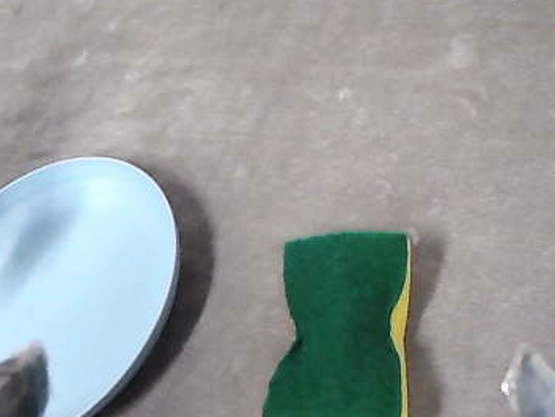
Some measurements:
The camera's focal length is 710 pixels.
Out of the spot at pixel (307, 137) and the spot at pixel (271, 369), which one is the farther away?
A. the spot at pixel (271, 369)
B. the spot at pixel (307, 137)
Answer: B.
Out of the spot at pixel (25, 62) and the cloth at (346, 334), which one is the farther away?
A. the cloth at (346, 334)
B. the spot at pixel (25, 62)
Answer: B.
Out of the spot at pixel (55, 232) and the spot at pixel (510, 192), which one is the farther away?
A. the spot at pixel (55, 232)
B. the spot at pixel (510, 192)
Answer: A.
